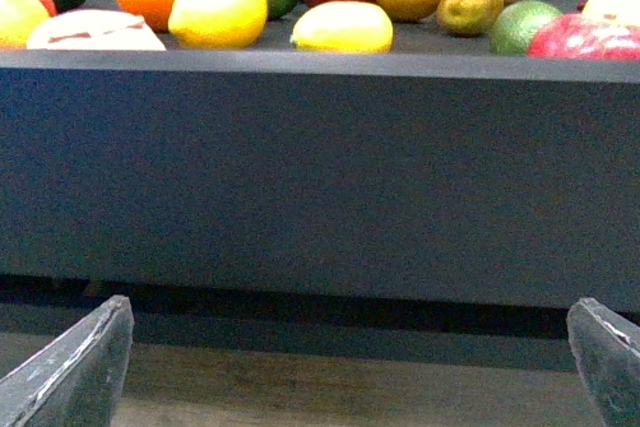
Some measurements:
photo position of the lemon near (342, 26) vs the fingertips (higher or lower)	higher
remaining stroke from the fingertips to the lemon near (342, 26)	344 millimeters
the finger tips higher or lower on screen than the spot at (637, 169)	lower
